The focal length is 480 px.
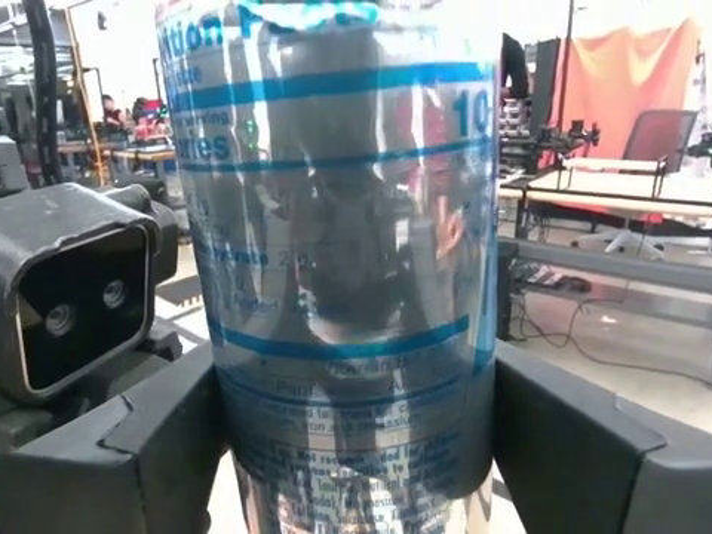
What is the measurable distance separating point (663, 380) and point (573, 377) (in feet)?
9.283

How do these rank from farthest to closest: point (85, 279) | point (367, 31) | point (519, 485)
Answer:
point (85, 279) → point (519, 485) → point (367, 31)

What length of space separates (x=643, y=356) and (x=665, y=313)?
277mm

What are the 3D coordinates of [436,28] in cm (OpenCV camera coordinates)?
(1.0, -3.1, 6.4)

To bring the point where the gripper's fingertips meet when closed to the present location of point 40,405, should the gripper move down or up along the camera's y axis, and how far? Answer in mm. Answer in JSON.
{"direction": "down", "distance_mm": 19}

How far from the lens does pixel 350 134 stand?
6.3 centimetres

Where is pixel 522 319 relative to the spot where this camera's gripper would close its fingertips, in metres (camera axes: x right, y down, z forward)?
(1.003, 0.301, 2.903)

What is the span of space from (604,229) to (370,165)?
420.5 cm

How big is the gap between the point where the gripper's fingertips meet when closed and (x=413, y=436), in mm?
34

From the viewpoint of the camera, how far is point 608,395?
3.04 inches

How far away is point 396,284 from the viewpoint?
70mm

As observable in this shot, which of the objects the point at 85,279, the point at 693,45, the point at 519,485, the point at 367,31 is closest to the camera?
the point at 367,31

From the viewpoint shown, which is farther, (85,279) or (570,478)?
(85,279)

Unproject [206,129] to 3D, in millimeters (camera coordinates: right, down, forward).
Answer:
(-21, -20, 67)

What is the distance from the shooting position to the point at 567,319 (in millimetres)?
3004

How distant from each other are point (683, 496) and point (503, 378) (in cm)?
3.7

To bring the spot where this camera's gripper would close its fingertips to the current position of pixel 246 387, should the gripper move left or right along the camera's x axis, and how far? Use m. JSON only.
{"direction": "left", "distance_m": 0.018}

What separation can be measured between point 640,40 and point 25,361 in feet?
12.645

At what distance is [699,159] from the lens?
2495 mm

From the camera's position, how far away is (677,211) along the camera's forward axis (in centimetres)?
217.7

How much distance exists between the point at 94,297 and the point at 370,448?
92 mm

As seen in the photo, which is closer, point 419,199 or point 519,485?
point 419,199

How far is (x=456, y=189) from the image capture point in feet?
0.234

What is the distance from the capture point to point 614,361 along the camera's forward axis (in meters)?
2.619

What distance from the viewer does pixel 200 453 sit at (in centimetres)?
8.0

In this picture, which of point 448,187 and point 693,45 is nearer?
point 448,187

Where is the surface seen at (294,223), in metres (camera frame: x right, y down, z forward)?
(-0.009, -0.006, 0.066)
